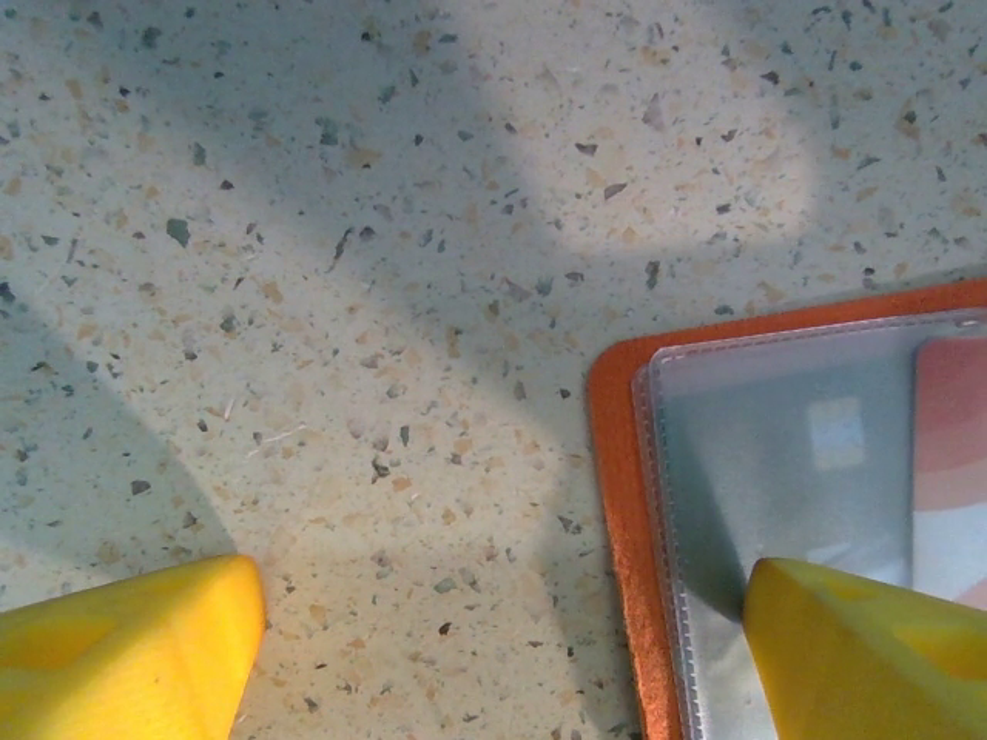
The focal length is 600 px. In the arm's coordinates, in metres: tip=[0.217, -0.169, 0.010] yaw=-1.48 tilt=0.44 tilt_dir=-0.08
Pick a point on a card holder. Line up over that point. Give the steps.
Card holder: pixel (614, 463)
Going straight down, the gripper lands at: (500, 583)
Offset right in the image ≈ 0.019 m
Offset up in the image ≈ 0.019 m
Image right, in the arm's axes = (cos(yaw), sin(yaw)) = (cos(-1.48), sin(-1.48)) = (0.091, -0.996)
Image up, in the arm's axes = (-sin(yaw), cos(yaw)) = (0.996, 0.091)
Move = offset right × image right + offset up × image up = 0.019 × (0.091, -0.996) + 0.019 × (0.996, 0.091) = (0.021, -0.017) m
Target = tip + move = (0.217, -0.169) + (0.021, -0.017) = (0.238, -0.186) m
Length of the move = √(0.021² + (-0.017)²) = 0.027 m
Lined up before the move (within 0.02 m)? 0.027 ≥ 0.02, so no
